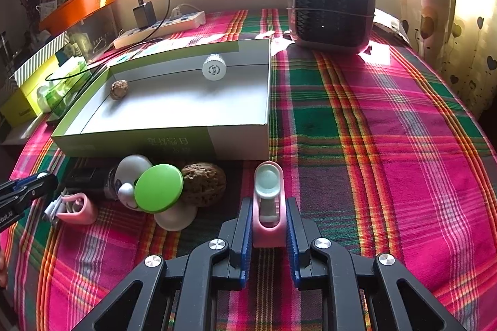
[request] How must the pink clip at <268, 192> translate in the camera frame (left/right, up/down, forward/back) to arrive where the walnut at <204, 187> is? Measure in centimeters.
[reply] 3.8 centimeters left, 0.1 centimeters up, 0.5 centimeters forward.
[request] Based on the image, is the pink clip less than 3 centimeters across? (yes/no)
[reply] Yes.
